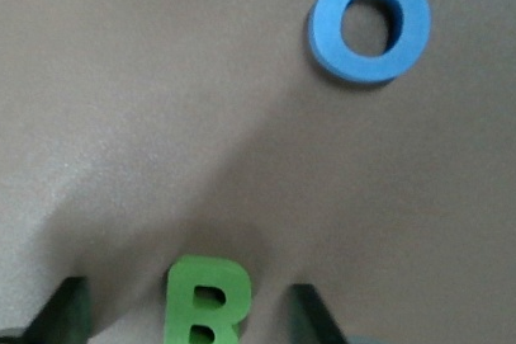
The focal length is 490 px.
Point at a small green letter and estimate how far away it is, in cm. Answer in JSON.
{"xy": [209, 287], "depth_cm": 15.0}
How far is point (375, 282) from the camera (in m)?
0.149
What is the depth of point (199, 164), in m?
0.148
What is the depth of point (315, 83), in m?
0.146
